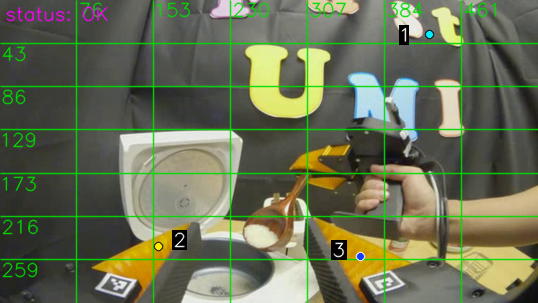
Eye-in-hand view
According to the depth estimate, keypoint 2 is 4 inches from the camera.
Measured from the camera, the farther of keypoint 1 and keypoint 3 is keypoint 1.
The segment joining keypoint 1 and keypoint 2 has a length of 54 inches.
